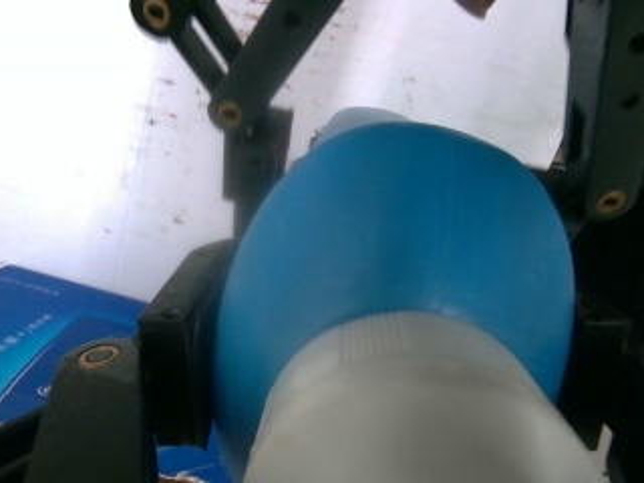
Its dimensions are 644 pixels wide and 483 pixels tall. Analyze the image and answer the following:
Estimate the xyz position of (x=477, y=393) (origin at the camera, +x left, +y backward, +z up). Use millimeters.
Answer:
(-16, -45, -16)

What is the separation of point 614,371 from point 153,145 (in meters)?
0.326

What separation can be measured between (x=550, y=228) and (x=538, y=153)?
29.9 centimetres

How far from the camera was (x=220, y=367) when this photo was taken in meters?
0.073

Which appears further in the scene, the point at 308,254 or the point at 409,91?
the point at 409,91

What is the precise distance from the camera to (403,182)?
6.2 cm

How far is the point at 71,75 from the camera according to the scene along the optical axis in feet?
1.033

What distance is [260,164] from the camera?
0.088 metres

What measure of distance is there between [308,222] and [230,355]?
2.6 centimetres

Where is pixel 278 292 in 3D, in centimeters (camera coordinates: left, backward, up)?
(0.6, -6.4, -0.8)

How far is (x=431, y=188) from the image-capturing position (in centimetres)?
6.2

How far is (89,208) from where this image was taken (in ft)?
1.121

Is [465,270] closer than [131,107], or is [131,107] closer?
[465,270]

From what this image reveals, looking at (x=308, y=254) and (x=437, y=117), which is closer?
(x=308, y=254)

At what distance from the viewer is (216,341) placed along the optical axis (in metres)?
0.076

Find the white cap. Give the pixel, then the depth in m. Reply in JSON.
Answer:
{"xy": [411, 401], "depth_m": 0.045}

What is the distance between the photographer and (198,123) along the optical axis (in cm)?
32.4

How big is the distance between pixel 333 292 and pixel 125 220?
0.325 m
